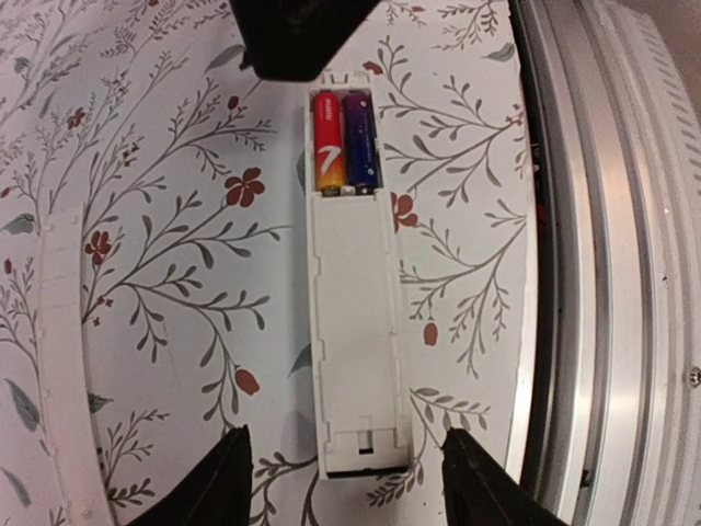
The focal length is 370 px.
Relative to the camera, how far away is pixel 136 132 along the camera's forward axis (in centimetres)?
16.0

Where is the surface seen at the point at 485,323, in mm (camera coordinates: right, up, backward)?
(53, -25, -135)

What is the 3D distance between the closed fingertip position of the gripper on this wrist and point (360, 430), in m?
0.010

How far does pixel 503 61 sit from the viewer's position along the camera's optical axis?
17.3 cm

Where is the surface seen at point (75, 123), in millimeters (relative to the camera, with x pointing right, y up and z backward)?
(-154, 76, -164)

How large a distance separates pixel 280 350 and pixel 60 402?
0.107 m

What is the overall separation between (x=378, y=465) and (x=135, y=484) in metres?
0.101

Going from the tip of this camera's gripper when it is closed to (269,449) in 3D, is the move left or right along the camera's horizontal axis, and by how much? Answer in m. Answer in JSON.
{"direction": "left", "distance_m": 0.028}

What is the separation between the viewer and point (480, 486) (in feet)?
0.214

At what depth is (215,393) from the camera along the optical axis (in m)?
0.127

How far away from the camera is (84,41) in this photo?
0.185 metres

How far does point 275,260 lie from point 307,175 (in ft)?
0.115

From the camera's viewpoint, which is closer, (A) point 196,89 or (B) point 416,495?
(B) point 416,495

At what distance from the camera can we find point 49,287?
5.38 inches

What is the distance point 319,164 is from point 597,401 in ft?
0.484

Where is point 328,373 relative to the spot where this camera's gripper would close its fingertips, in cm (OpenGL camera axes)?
(-0.6, 1.8, -1.3)

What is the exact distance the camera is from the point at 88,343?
13.1cm

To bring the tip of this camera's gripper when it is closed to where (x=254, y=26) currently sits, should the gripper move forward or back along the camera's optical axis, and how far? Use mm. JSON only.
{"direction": "back", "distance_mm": 27}

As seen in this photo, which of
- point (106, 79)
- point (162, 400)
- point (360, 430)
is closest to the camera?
point (360, 430)

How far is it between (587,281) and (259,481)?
15.6 centimetres

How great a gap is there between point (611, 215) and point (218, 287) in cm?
18.0

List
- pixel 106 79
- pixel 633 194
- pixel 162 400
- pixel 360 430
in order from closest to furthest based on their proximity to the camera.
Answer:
pixel 360 430 → pixel 162 400 → pixel 633 194 → pixel 106 79

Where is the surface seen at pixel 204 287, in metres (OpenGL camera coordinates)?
(-0.056, -0.012, -0.139)

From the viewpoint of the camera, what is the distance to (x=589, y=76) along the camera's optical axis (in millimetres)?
172

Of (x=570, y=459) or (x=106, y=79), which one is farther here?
(x=106, y=79)

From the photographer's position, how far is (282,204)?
0.486 ft

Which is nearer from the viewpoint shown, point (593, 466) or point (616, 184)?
point (593, 466)
